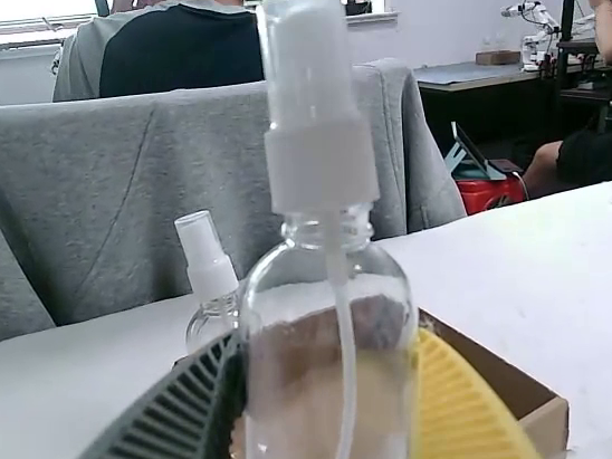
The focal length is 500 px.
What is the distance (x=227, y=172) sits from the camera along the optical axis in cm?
48.2

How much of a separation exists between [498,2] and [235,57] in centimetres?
190.0

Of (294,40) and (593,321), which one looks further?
(593,321)

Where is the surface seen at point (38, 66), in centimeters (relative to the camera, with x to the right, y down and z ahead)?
(-95.2, -58.0, 181.1)

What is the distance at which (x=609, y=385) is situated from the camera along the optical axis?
12.17 inches

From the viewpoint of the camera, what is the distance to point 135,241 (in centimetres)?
47.9

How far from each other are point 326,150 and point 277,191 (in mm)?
13

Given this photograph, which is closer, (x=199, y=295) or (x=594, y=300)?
(x=199, y=295)

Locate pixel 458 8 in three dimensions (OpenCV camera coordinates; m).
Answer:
(0.647, -0.938, 2.167)

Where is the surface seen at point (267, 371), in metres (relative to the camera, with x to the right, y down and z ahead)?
(-0.009, 0.031, 0.111)

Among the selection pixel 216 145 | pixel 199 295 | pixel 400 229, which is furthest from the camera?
pixel 400 229

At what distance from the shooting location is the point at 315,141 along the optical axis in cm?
9.8

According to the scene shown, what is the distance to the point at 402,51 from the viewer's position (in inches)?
84.99

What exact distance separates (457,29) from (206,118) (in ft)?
6.681

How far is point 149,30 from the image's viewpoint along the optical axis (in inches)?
27.27

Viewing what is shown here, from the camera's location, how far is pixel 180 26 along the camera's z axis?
2.292 ft

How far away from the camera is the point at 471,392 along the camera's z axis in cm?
9.5

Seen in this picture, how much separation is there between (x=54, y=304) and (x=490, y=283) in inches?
16.00

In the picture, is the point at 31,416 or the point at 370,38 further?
the point at 370,38

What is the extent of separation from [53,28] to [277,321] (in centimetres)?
217.2

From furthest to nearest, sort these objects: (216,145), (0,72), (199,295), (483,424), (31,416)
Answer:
(0,72) > (216,145) > (31,416) > (199,295) > (483,424)

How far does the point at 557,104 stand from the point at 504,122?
0.205 m

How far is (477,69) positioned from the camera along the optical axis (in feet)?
6.386
